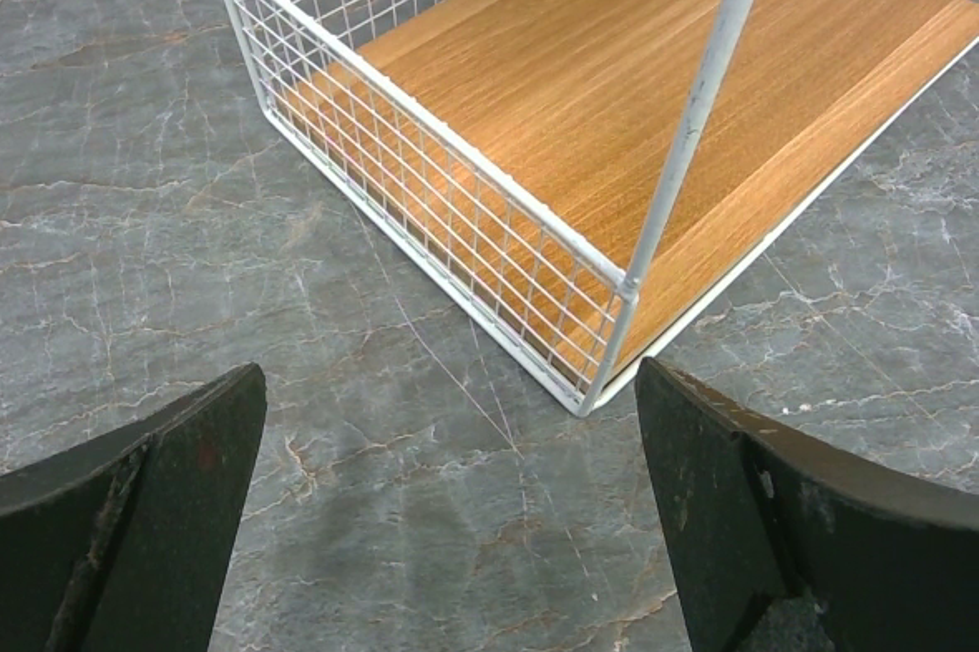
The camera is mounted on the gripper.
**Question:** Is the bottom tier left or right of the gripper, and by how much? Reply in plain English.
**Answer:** Looks like 4.9 cm to the right.

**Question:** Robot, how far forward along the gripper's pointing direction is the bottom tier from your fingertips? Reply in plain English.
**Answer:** Approximately 18.9 cm.

